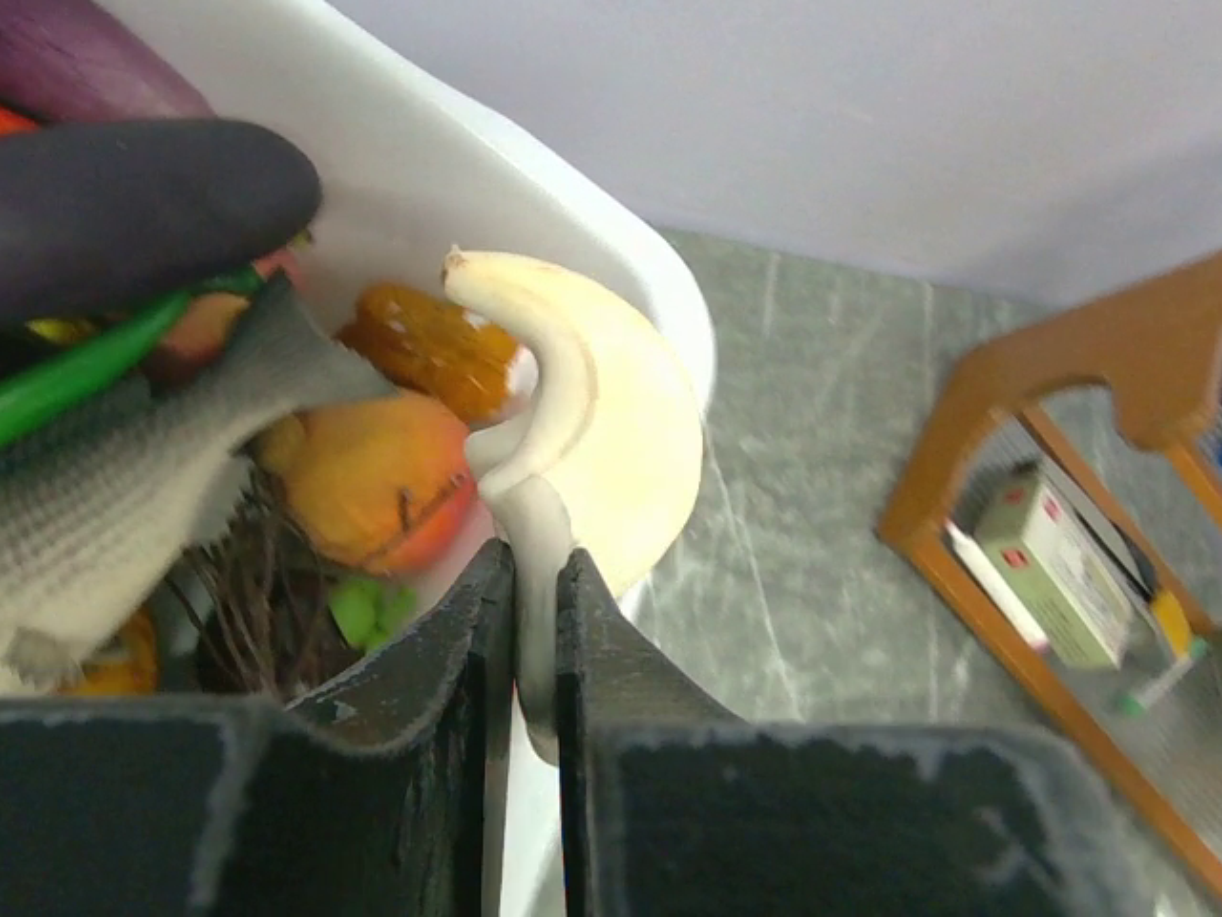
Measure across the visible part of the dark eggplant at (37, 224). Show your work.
Real size ≈ 4.3 cm
Edge pixels: (24, 135), (51, 316)
Size in the image = sqrt((51 - 24)^2 + (316 - 135)^2) = 183 px
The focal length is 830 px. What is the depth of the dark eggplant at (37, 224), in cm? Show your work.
Depth = focal length * real size / size in the image = 830 * 4.3 / 183 = 19.5 cm
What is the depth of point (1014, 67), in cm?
38.5
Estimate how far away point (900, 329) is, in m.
0.56
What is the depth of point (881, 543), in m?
0.51
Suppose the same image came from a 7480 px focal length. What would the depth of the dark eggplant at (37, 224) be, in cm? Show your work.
Depth = focal length * real size / size in the image = 7480 * 4.3 / 183 = 175.8 cm
